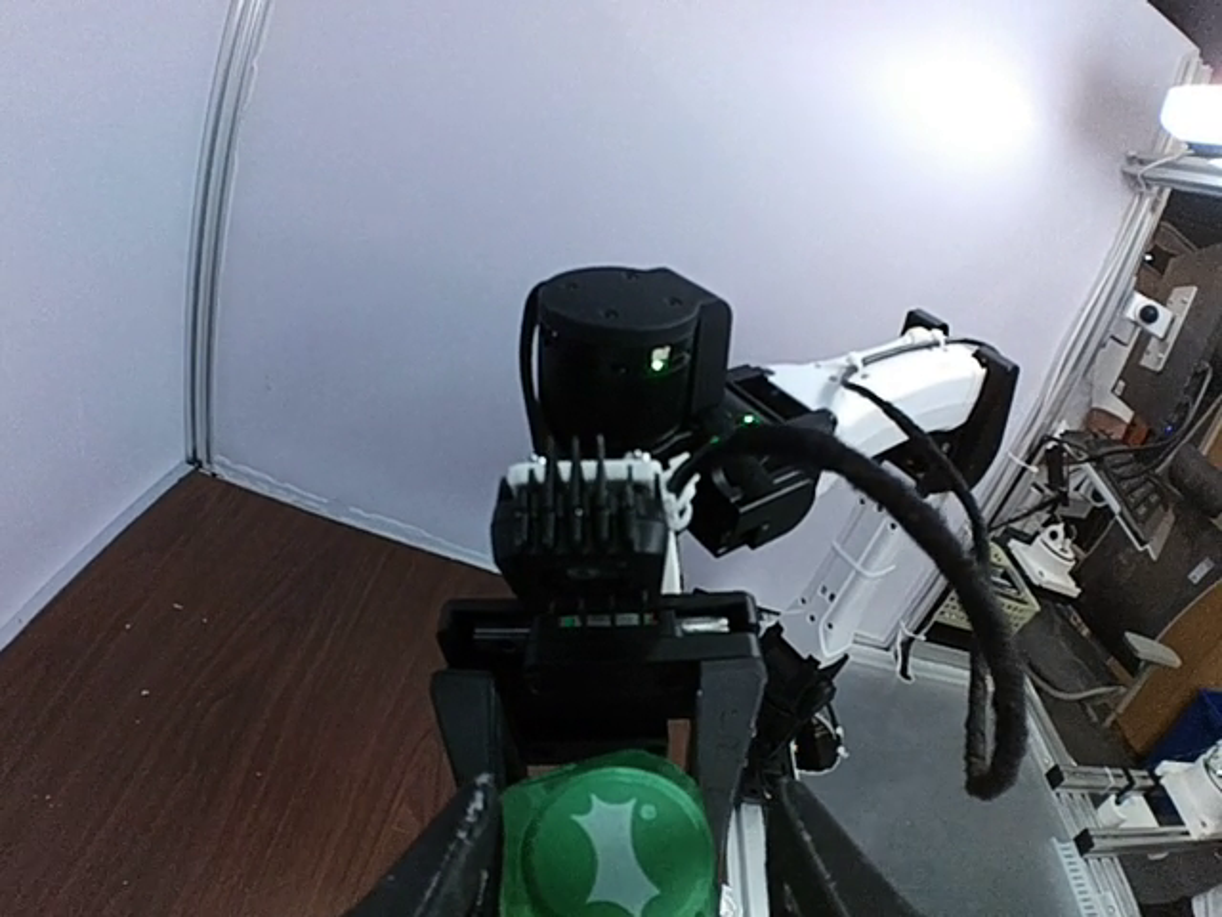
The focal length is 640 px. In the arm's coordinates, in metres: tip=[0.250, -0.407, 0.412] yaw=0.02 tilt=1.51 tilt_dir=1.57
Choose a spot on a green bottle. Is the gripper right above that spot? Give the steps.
Green bottle: pixel (608, 839)
Spot straight below the gripper: (634, 811)
Error right in the image ≈ -0.005 m
Error up in the image ≈ -0.009 m
Image right, in the arm's axes = (cos(yaw), sin(yaw)) = (cos(0.02), sin(0.02)) = (1.000, 0.020)
Image up, in the arm's axes = (-sin(yaw), cos(yaw)) = (-0.020, 1.000)
Move = error right * image right + error up * image up = -0.005 * (1.000, 0.020) + (-0.009) * (-0.020, 1.000) = (-0.005, -0.009) m
Target = tip + move = (0.250, -0.407) + (-0.005, -0.009) = (0.245, -0.416) m
Length of the move = sqrt((-0.005)^2 + (-0.009)^2) = 0.010 m
Lined up (within 0.02 m)? 0.010 < 0.02, so yes
